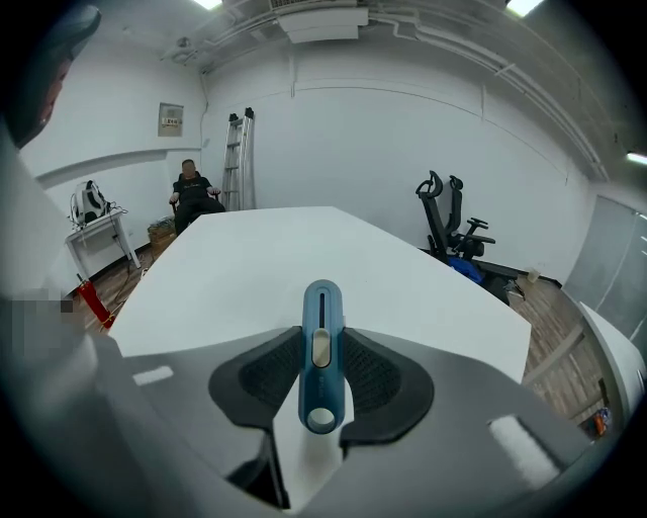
Which has more distance from the camera: pixel (299, 175) or pixel (343, 148)?
Probably pixel (299, 175).
Would pixel (408, 225) be farther from the viewpoint than pixel (381, 167)? (yes/no)
Yes
Tell me the distance between the camera and pixel (325, 197). A rough figure will do.
The camera is 7.8 m from pixel (325, 197).
How far away from the viewer does pixel (401, 220) sit? A rough figure will do.
7.4 m.
Find the depth of pixel (318, 190). A rough figure will do.
7.7 m.
Tell me the distance between pixel (325, 197) and pixel (318, 190). A rough figure will do.
My estimate is 0.5 m.
